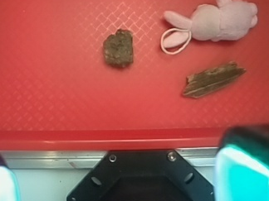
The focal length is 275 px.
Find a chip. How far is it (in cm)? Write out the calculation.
Location: (213, 78)
Opposite edges: (183, 90), (245, 69)
Apparent span = sqrt((245 - 183)^2 + (90 - 69)^2) = 65 px
Physical span: about 6.6 cm
Distance = focal length * physical span / apparent span = 275 * 6.6 / 65 = 27.9 cm
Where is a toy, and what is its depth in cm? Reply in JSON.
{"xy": [215, 22], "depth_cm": 26.0}
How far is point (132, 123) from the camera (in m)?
0.285
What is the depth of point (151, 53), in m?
0.291
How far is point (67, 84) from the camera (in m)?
0.287
